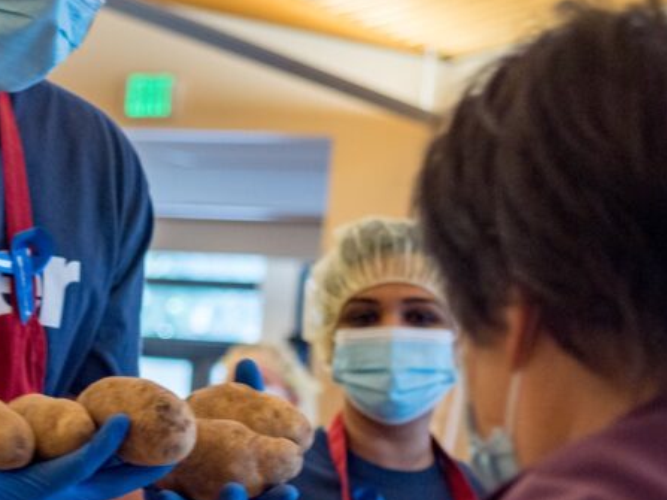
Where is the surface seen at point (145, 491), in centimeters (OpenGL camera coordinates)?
(-19, -24, -176)

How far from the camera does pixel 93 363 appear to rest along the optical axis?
191 cm

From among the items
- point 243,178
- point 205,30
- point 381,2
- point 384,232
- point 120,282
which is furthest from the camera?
point 243,178

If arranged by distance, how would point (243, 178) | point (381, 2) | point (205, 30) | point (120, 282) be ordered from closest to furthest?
point (120, 282), point (205, 30), point (381, 2), point (243, 178)

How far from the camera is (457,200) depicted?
1.11 metres

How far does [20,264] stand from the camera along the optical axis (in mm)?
1752

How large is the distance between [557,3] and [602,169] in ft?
0.55

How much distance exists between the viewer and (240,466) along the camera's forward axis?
1668mm

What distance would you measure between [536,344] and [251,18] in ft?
23.4

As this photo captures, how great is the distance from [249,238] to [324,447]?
385 inches

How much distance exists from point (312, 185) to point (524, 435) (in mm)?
10175

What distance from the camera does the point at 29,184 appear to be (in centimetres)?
184

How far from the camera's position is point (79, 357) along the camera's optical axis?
74.8 inches

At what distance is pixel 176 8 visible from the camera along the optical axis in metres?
7.93

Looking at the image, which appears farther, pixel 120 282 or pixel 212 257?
pixel 212 257

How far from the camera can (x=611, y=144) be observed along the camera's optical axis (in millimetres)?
1032

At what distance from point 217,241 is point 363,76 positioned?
4.25 metres

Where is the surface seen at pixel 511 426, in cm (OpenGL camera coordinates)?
(11, -11, -112)

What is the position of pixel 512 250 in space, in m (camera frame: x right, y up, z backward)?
(0.10, 0.00, -1.06)

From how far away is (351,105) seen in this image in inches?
353

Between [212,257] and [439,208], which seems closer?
[439,208]

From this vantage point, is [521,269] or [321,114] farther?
[321,114]

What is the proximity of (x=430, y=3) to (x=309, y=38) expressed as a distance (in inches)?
30.8
